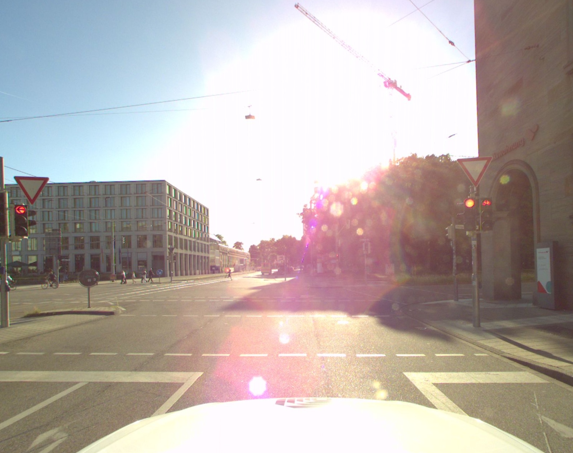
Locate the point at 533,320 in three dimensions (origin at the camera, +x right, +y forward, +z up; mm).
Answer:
(6150, 8210, -2306)

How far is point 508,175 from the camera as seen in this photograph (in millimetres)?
12849

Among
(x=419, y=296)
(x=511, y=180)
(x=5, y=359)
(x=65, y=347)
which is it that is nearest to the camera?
(x=5, y=359)

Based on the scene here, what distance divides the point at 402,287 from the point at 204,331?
56.3 feet

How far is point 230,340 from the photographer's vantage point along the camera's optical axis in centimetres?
740

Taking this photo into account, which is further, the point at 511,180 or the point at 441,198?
the point at 441,198

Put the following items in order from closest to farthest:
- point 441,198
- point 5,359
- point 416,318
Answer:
point 5,359 → point 416,318 → point 441,198

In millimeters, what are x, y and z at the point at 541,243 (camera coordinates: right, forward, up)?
(7473, 9900, -505)

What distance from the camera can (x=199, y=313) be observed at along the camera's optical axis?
11.7 meters

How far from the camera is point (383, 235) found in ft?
140

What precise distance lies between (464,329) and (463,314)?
2.34 m

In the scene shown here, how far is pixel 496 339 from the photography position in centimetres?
684

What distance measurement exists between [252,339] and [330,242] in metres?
39.5

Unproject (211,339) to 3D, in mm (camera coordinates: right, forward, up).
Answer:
(-1656, 7503, -2481)

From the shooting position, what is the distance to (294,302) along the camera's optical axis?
15400 millimetres

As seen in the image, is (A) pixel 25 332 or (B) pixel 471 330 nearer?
(B) pixel 471 330

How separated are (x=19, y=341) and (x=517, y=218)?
53.4 feet

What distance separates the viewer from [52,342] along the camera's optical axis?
735cm

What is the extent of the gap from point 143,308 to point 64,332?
16.9 feet

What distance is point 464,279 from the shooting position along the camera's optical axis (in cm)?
2368

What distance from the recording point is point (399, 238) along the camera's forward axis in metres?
41.6

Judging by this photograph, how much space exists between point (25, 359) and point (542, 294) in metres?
12.7

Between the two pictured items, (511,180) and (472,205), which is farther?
(511,180)
